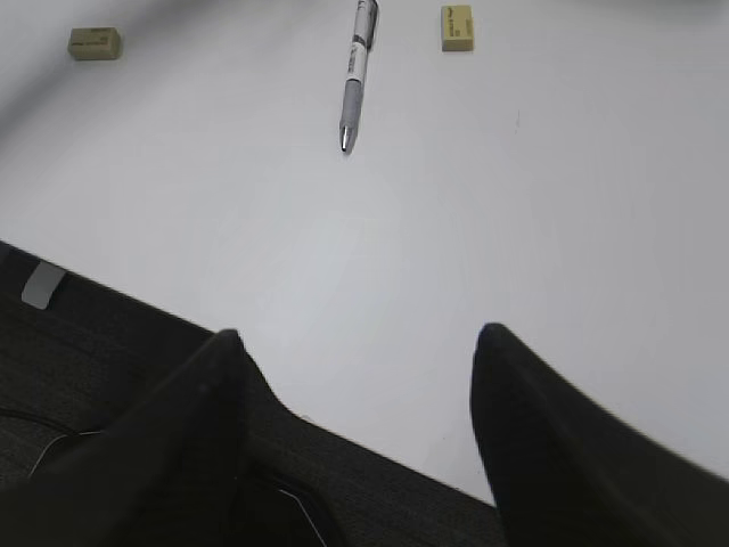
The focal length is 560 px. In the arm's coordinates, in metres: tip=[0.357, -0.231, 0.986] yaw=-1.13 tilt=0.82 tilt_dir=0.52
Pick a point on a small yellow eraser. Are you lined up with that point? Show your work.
Small yellow eraser: at (457, 22)
Going straight down, the gripper lands at: (387, 437)
Gap right in the image ≈ 0.058 m
Gap up in the image ≈ 0.283 m
Image right, in the arm's axes = (cos(yaw), sin(yaw)) = (cos(-1.13), sin(-1.13)) = (0.427, -0.904)
Image up, in the arm's axes = (-sin(yaw), cos(yaw)) = (0.904, 0.427)
Move = gap right × image right + gap up × image up = 0.058 × (0.427, -0.904) + 0.283 × (0.904, 0.427) = (0.281, 0.068) m
Target = tip + move = (0.357, -0.231) + (0.281, 0.068) = (0.638, -0.163) m
Length of the move = √(0.281² + 0.068²) = 0.289 m
Lined up (within 0.02 m)? 0.289 ≥ 0.02, so no
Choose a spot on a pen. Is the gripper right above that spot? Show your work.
Pen: at (355, 88)
Going straight down, the gripper lands at: (387, 437)
Gap right in the image ≈ -0.016 m
Gap up in the image ≈ 0.232 m
Image right, in the arm's axes = (cos(yaw), sin(yaw)) = (cos(-1.13), sin(-1.13)) = (0.427, -0.904)
Image up, in the arm's axes = (-sin(yaw), cos(yaw)) = (0.904, 0.427)
Move = gap right × image right + gap up × image up = -0.016 × (0.427, -0.904) + 0.232 × (0.904, 0.427) = (0.203, 0.114) m
Target = tip + move = (0.357, -0.231) + (0.203, 0.114) = (0.560, -0.117) m
Length of the move = √(0.203² + 0.114²) = 0.233 m
Lined up (within 0.02 m)? 0.233 ≥ 0.02, so no
